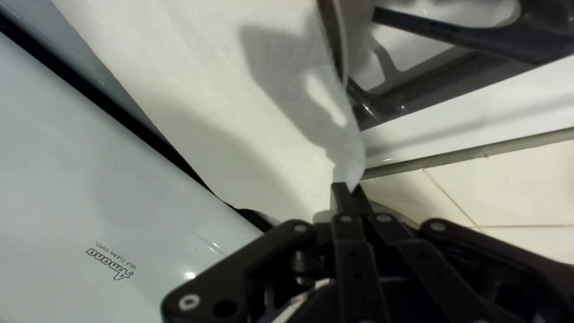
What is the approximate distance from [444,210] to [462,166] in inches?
3.06

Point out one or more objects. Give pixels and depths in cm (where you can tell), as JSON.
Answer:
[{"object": "silver pot", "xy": [341, 34], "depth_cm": 15.3}, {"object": "white napkin", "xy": [238, 103]}]

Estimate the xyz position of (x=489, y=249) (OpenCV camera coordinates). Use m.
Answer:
(0.064, 0.028, 0.105)

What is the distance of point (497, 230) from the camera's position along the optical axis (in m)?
0.305

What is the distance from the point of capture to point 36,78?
24.9cm

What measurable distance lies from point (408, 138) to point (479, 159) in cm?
5.4

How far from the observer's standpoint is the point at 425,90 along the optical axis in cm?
22.8

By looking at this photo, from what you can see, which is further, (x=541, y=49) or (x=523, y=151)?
(x=523, y=151)

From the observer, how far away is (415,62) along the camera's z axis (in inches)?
8.45

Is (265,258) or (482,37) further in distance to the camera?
(482,37)

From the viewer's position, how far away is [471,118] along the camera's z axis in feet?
0.740

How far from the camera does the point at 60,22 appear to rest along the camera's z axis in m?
0.274

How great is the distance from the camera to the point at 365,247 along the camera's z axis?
101 mm

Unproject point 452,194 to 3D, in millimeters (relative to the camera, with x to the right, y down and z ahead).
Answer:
(148, 28, 296)

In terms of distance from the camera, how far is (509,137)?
22.1 cm

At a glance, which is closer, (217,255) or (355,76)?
(355,76)

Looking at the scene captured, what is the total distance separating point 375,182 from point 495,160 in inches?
4.83

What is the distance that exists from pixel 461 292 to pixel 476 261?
33mm
